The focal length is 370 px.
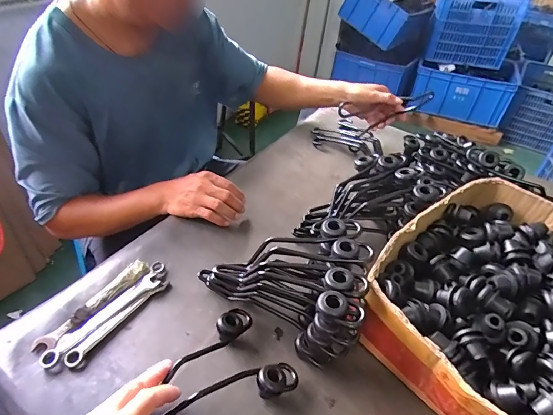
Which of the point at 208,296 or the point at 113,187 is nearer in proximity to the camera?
the point at 208,296

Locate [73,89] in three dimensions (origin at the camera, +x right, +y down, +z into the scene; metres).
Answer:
(-0.331, -0.192, 0.580)

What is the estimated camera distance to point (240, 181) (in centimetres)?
69.8

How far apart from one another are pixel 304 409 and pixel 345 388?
5.6 centimetres

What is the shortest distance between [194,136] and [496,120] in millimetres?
2382

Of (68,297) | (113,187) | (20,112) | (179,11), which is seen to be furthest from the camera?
(113,187)

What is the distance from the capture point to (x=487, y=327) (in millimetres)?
405

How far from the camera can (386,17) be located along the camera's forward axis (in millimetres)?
2301

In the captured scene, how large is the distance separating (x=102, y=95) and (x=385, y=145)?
64.3 centimetres

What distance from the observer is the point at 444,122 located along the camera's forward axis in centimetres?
256.9

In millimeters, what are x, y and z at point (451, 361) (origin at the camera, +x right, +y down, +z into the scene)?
(173, 152, 373)

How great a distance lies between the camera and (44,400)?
1.272 ft

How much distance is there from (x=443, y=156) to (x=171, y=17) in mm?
566

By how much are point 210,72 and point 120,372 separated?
0.66 metres

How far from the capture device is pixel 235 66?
879 mm

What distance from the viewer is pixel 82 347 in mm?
428

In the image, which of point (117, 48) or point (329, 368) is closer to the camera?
point (329, 368)

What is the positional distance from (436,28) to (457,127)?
2.156 ft

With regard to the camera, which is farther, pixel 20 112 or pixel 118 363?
pixel 20 112

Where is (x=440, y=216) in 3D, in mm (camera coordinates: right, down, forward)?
(238, 13, 547)

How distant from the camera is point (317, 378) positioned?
442 mm

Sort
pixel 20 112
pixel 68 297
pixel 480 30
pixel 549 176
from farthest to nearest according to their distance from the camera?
pixel 480 30 > pixel 549 176 > pixel 20 112 > pixel 68 297

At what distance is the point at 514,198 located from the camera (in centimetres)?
55.9
